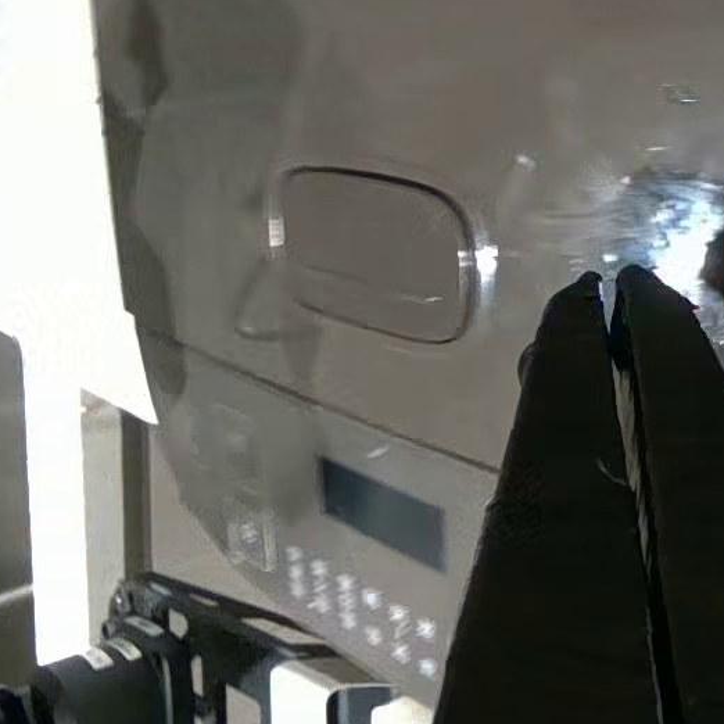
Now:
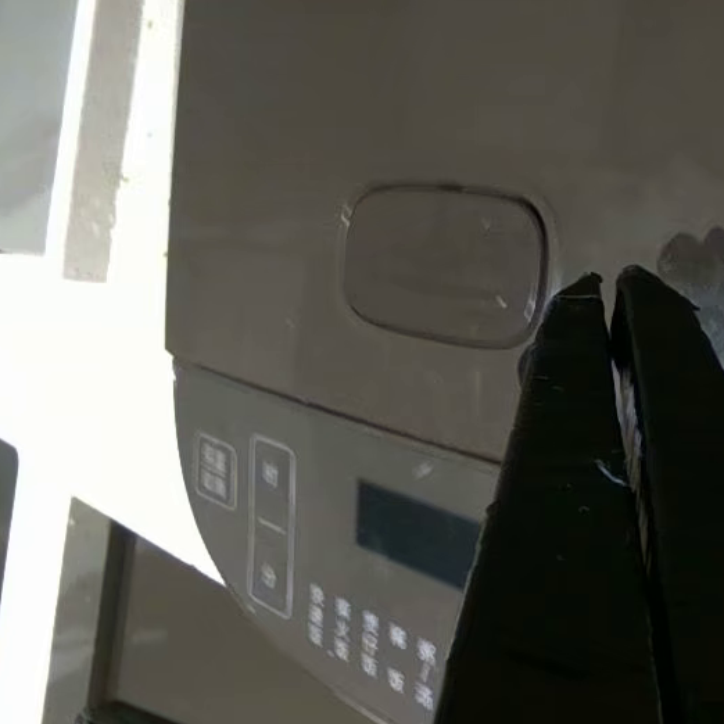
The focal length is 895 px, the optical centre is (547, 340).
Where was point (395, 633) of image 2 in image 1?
[367, 595]
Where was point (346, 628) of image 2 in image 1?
[321, 586]
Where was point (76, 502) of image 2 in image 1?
[85, 393]
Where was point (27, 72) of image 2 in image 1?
out of view
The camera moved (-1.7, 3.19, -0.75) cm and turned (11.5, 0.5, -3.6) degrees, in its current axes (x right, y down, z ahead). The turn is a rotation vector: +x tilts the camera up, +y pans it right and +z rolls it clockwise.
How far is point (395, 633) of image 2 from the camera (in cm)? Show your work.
Same point in image 1: (367, 595)
Lens distortion: small
Without the rotation = (367, 595) rotated by (-11.5, -0.5, 3.6) degrees = (321, 791)
Disparity in y = 791 - 633 = 158 px
Pixels from centre = 791 - 340 = 451 px
Depth = (focal length * move down - pixels from centre * move ahead) / disparity = (895 * 3.19 - 451 * (-0.75)) / 158 = (2855.05 - (-338.25)) / 158 = 3193.3 / 158 = 20.2 cm
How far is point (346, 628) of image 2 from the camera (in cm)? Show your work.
Same point in image 1: (321, 586)
Lens distortion: small
Without the rotation = (321, 586) rotated by (-11.5, -0.5, 3.6) degrees = (272, 777)
Disparity in y = 777 - 628 = 149 px
Pixels from centre = 777 - 340 = 437 px
Depth = (focal length * move down - pixels from centre * move ahead) / disparity = (895 * 3.19 - 437 * (-0.75)) / 149 = (2855.05 - (-327.75)) / 149 = 3182.8 / 149 = 21.4 cm
